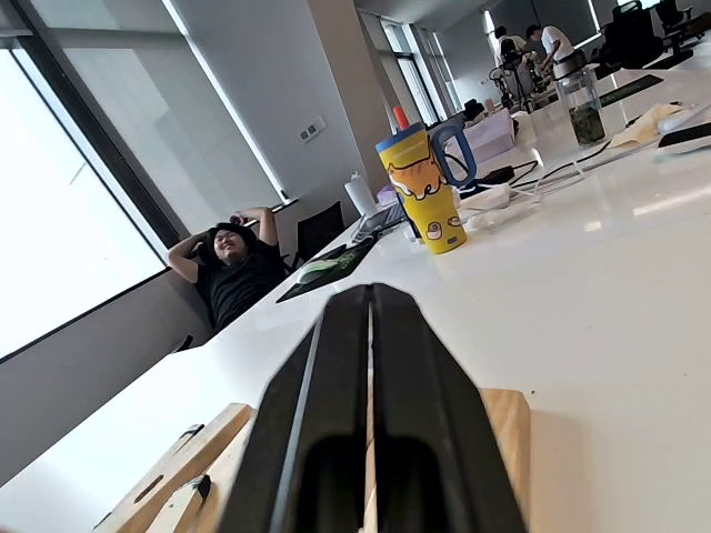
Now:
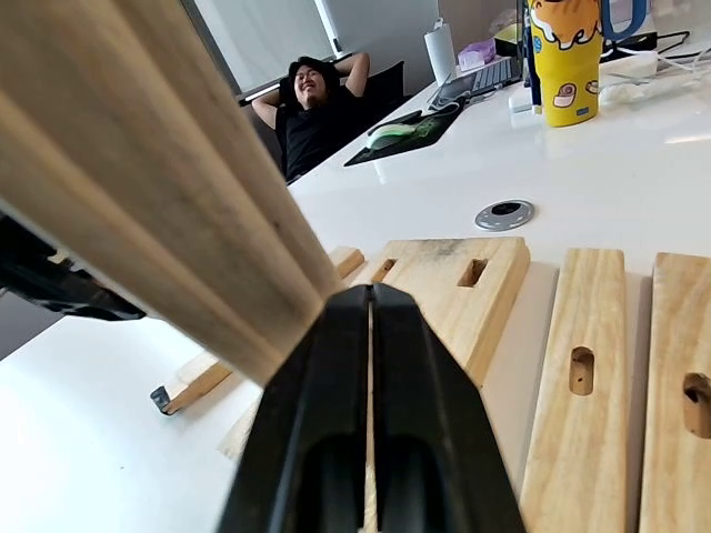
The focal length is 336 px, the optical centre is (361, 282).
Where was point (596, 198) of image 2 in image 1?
[450, 323]
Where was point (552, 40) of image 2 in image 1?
[409, 194]
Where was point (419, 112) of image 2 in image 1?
[344, 246]
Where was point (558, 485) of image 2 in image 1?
out of view
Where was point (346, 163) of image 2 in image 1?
[277, 300]
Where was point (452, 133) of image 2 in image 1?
[365, 264]
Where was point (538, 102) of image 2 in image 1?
[419, 236]
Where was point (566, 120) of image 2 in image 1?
[441, 248]
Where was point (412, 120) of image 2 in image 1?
[337, 254]
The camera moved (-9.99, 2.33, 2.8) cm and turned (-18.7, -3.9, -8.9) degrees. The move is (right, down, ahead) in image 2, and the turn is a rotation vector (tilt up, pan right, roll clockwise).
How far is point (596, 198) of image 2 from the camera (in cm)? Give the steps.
Same point in image 1: (450, 323)
Lens distortion: small
Corrected for the turn = (450, 323) rotated by (18.7, 3.9, 8.9) degrees = (477, 228)
Disparity in x = 477 - 596 = -119 px
Pixels from centre = 477 - 361 = 116 px
Depth = (focal length × move right - pixels from centre × move ahead) / disparity = (336 × (-9.99) - 116 × 2.8) / (-119) = (-3356.64 - 324.8) / (-119) = -3681.44 / (-119) = 30.9 cm
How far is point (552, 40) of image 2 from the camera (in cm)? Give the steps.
Same point in image 1: (409, 194)
Lens distortion: small
Corrected for the turn = (409, 194) rotated by (18.7, 3.9, 8.9) degrees = (467, 71)
Disparity in x = 467 - 552 = -85 px
Pixels from centre = 467 - 361 = 106 px
Depth = (focal length × move right - pixels from centre × move ahead) / disparity = (336 × (-9.99) - 106 × 2.8) / (-85) = (-3356.64 - 296.8) / (-85) = -3653.44 / (-85) = 43.0 cm
